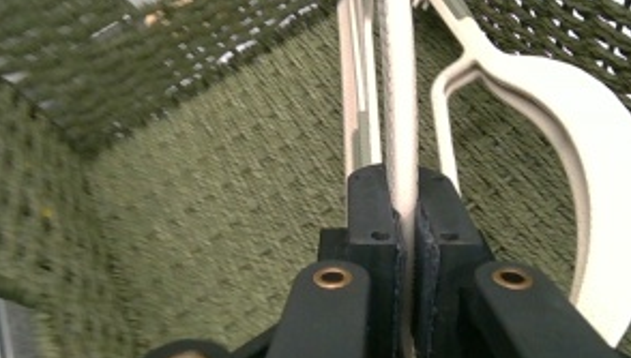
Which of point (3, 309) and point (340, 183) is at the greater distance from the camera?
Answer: point (340, 183)
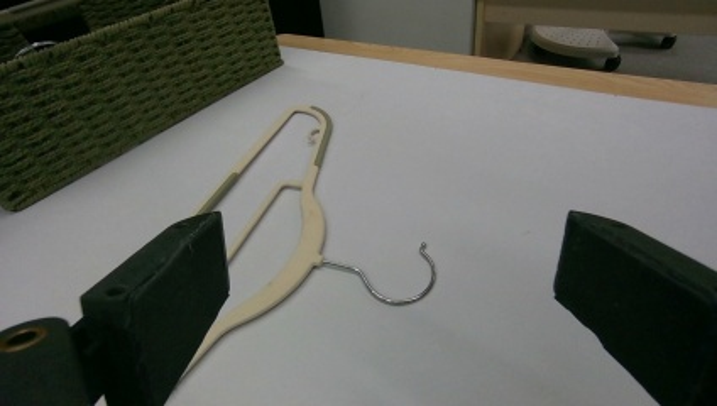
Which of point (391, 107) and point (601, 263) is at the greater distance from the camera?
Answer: point (391, 107)
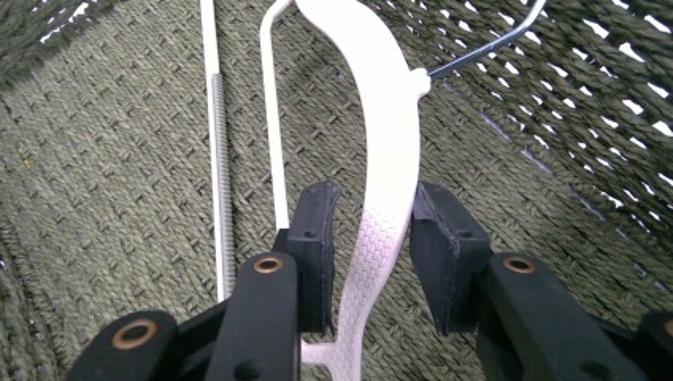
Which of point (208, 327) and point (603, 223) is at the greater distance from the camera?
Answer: point (603, 223)
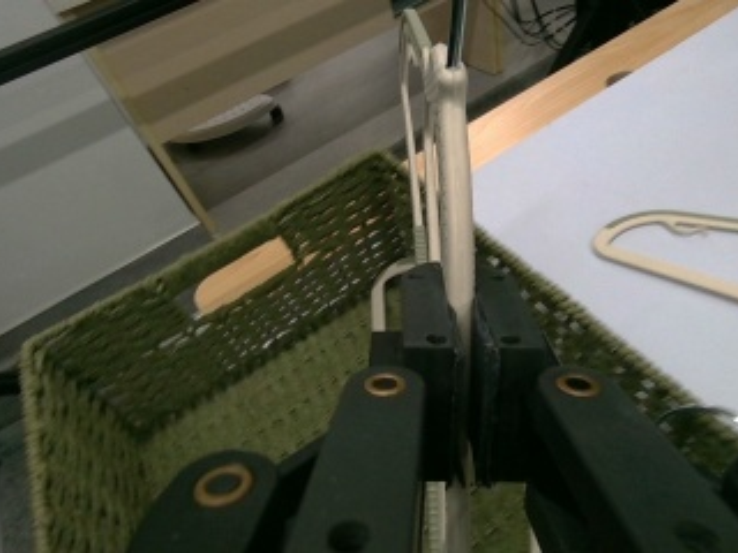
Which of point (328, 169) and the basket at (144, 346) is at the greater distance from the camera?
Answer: point (328, 169)
